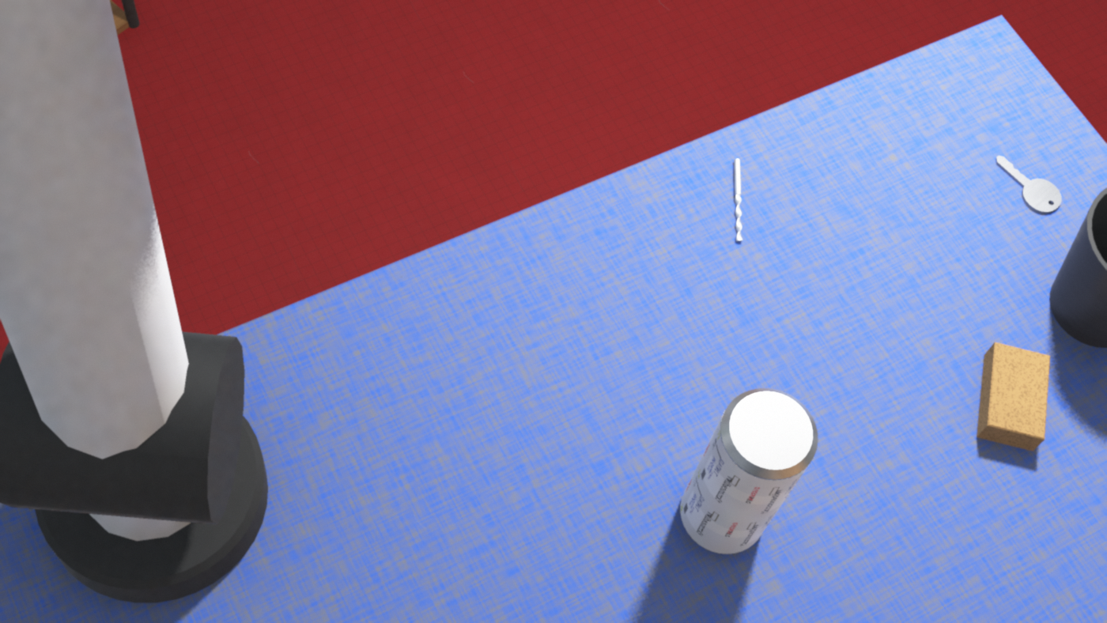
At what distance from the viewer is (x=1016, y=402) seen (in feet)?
2.973

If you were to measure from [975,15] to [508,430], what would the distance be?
55.43 inches

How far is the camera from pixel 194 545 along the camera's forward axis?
0.799 metres

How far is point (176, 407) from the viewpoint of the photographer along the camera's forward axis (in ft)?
2.290

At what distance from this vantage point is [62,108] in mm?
500

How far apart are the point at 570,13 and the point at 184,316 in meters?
0.683

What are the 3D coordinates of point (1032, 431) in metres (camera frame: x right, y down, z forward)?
(0.303, 0.076, 0.898)

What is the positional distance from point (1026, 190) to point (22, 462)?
692mm

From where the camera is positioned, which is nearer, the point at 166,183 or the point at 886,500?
the point at 886,500

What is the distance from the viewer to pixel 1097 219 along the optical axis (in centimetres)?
93.0

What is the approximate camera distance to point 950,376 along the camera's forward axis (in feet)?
3.066

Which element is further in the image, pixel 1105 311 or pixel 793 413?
pixel 1105 311

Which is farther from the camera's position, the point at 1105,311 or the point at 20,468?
the point at 1105,311

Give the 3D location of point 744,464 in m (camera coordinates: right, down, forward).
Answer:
(0.101, 0.081, 0.748)

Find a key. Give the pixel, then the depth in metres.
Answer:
(1033, 190), 1.008 metres

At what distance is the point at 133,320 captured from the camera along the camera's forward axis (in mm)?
618

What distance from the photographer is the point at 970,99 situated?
3.426 feet

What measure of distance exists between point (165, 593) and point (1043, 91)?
28.08 inches
